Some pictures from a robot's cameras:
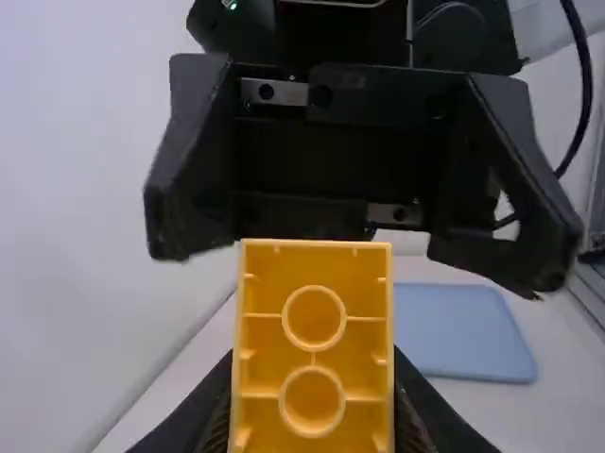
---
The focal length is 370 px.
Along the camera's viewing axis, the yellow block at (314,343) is 7.4 cm out.
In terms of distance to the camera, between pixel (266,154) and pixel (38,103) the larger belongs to pixel (38,103).
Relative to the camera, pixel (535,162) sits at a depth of 8.0 cm.
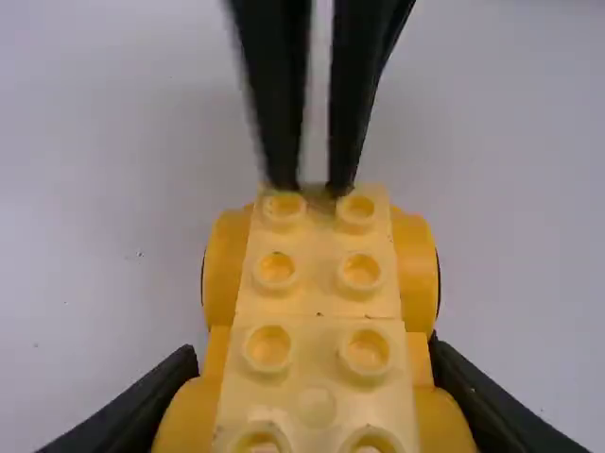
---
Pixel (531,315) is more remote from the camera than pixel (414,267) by 2.7 cm.
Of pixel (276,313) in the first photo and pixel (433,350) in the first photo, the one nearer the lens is pixel (276,313) in the first photo.
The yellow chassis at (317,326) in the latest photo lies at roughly 6.5 cm from the camera.
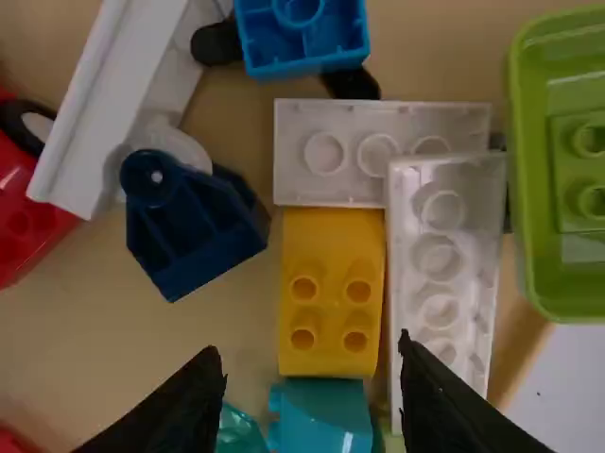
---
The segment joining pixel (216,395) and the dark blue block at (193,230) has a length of 4.2 cm.
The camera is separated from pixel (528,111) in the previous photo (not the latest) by 17.1 cm.
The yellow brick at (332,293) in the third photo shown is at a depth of 11.4 cm.
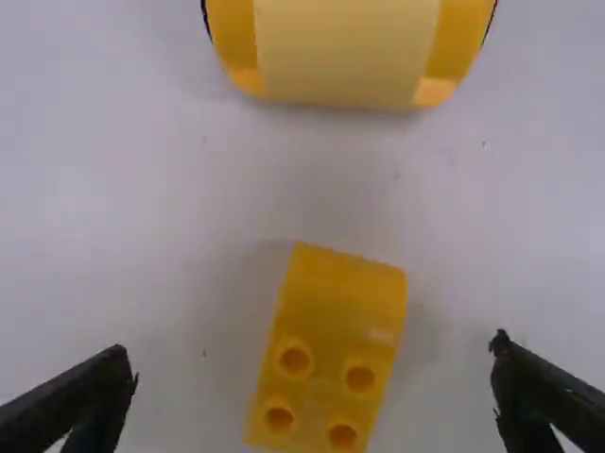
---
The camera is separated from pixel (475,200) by 10.3 cm.
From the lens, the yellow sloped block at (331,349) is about 8.3 cm away.
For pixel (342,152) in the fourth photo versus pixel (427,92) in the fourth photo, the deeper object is pixel (342,152) in the fourth photo.
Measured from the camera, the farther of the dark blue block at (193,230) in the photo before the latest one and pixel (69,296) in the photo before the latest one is pixel (69,296) in the photo before the latest one.
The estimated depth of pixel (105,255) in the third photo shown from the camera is 13.5 cm.
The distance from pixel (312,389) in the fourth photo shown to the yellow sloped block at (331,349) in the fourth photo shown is 1.1 cm.
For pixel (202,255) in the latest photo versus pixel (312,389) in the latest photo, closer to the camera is pixel (312,389) in the latest photo.
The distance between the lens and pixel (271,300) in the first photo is 7.8 cm.
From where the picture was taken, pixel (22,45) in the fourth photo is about 10.4 cm away.
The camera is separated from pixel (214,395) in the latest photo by 11.9 cm.
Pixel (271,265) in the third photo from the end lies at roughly 7.3 cm from the camera.
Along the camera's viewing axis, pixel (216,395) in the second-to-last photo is 8.8 cm out.
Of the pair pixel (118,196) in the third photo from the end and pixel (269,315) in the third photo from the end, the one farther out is pixel (118,196) in the third photo from the end.
